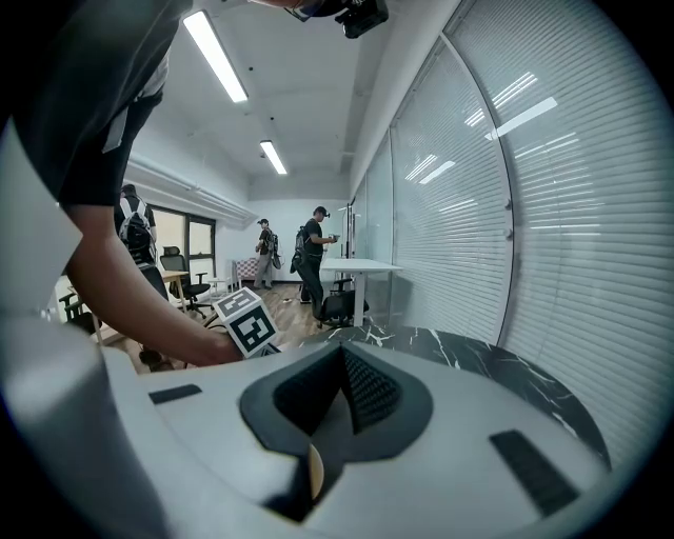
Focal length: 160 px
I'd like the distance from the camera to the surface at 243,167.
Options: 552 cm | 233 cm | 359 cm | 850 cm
359 cm

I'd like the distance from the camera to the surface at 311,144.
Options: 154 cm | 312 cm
312 cm

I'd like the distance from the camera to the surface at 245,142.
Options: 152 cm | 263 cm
263 cm

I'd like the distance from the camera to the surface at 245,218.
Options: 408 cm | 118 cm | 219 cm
408 cm

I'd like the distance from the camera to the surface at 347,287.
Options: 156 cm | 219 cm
219 cm

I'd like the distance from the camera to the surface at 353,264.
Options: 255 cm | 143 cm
143 cm

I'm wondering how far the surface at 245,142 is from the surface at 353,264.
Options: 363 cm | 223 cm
363 cm

